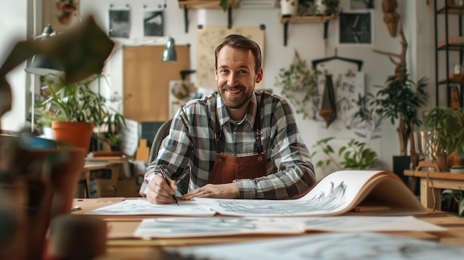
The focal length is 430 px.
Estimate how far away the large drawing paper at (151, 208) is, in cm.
84.4
